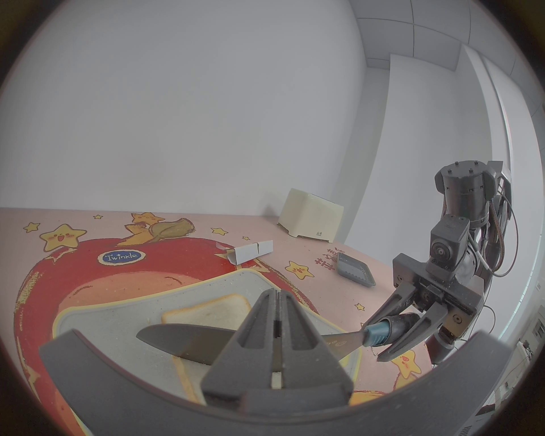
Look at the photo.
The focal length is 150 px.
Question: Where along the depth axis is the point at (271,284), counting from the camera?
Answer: 20.7 cm

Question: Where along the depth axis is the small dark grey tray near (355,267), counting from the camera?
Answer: 38.3 cm

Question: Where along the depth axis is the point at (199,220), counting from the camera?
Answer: 35.7 cm

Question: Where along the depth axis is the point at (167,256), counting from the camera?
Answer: 18.2 cm

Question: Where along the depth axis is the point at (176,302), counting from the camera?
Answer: 12.0 cm

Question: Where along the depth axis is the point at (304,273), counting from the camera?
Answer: 27.7 cm

